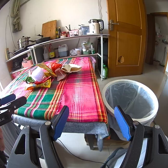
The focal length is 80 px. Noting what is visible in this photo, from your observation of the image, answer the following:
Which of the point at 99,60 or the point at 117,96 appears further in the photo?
the point at 99,60

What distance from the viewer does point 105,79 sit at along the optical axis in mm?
1287

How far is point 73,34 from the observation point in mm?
1033

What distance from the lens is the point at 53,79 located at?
33.5 centimetres

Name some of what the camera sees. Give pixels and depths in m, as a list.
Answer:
- lined bin (130, 101): 0.365 m

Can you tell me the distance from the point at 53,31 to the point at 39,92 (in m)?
1.343

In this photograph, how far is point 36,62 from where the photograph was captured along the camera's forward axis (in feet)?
3.411

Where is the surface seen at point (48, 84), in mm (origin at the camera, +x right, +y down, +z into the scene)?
(-133, -1, 282)

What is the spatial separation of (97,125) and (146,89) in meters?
0.289

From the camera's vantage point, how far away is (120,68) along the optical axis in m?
1.261

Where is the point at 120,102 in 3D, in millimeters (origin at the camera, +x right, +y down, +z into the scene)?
(198, 101, 399)

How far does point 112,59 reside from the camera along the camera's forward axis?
3.851ft

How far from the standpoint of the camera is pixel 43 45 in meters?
1.247

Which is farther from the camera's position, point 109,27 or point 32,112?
point 109,27

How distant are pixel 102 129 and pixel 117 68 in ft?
4.241

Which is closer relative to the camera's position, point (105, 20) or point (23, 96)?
point (23, 96)

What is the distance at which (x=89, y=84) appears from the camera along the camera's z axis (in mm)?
272

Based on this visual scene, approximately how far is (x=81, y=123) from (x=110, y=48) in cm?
118.6
